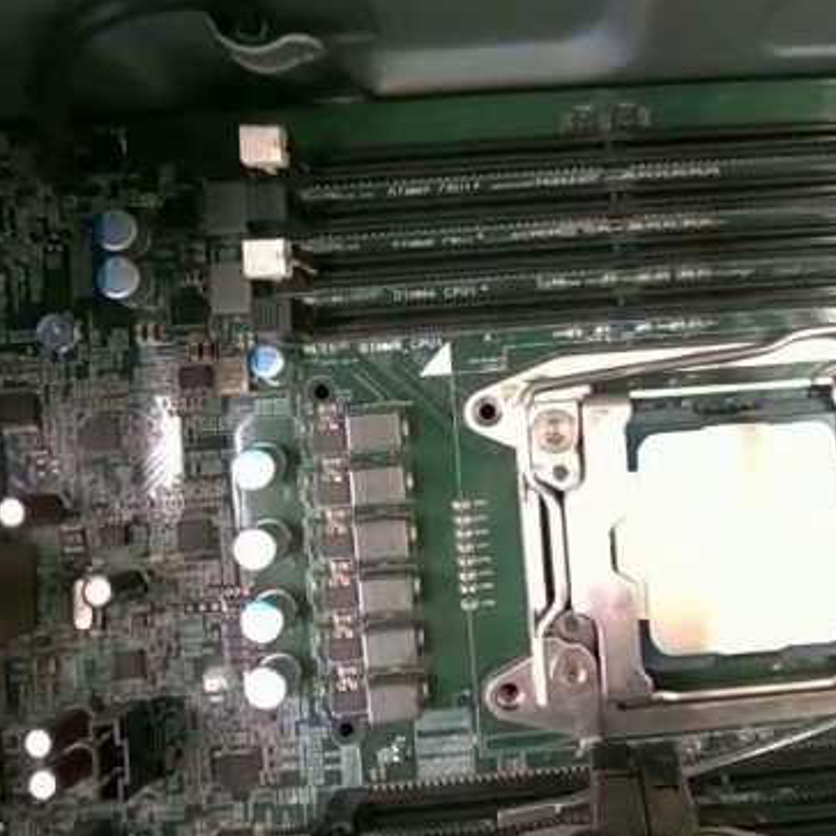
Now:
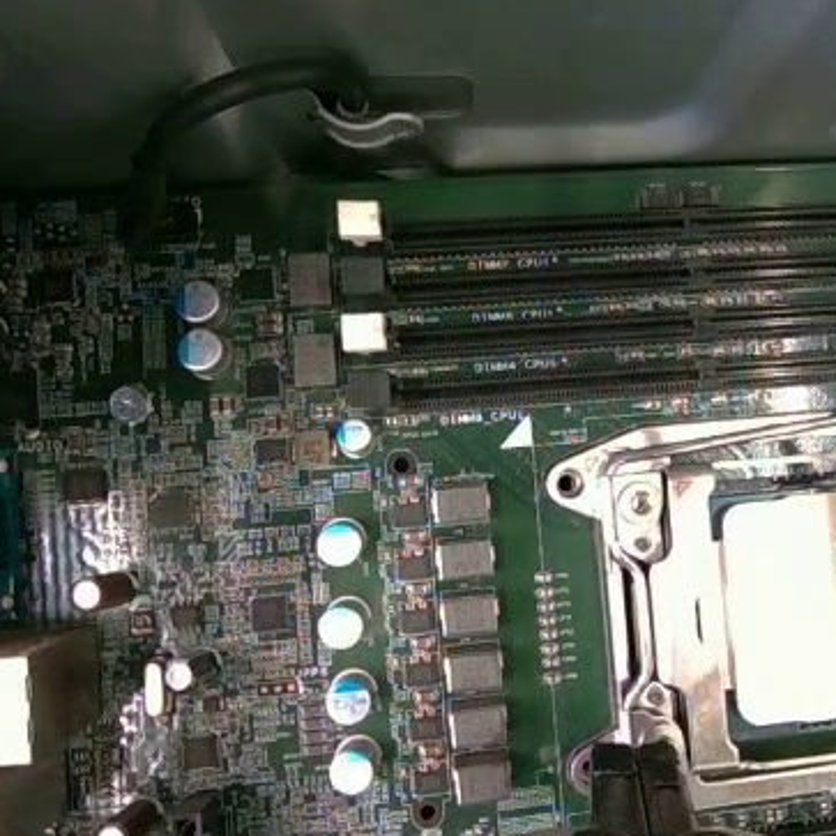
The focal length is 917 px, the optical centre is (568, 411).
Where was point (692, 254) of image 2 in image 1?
[617, 178]
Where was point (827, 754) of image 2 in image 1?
[746, 686]
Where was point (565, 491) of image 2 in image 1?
[485, 419]
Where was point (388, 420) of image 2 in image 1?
[306, 347]
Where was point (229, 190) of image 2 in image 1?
[153, 119]
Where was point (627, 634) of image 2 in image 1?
[543, 562]
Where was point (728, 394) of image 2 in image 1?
[653, 322]
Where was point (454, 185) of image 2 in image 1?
[378, 111]
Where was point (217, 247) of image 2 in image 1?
[142, 177]
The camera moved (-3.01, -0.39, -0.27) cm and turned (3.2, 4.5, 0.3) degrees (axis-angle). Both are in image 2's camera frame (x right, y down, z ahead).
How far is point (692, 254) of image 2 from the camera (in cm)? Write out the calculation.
Same point in image 1: (617, 178)
Lens distortion: small
Without the rotation = (617, 178) rotated by (-3.2, -4.5, -0.3) degrees = (544, 232)
Disparity in x = 544 - 692 = -148 px
Pixels from centre = 544 - 568 = -24 px
Depth = (focal length × move right - pixels from centre × move ahead) / disparity = (917 × (-3.01) - (-24) × (-0.27)) / (-148) = (-2760.17 - 6.48) / (-148) = -2766.65 / (-148) = 18.7 cm
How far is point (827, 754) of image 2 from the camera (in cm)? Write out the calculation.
Same point in image 1: (746, 686)
Lens distortion: small
Without the rotation = (746, 686) rotated by (-3.2, -4.5, -0.3) degrees = (676, 738)
Disparity in x = 676 - 827 = -151 px
Pixels from centre = 676 - 568 = 108 px
Depth = (focal length × move right - pixels from centre × move ahead) / disparity = (917 × (-3.01) - 108 × (-0.27)) / (-151) = (-2760.17 - (-29.16)) / (-151) = -2731.01 / (-151) = 18.1 cm
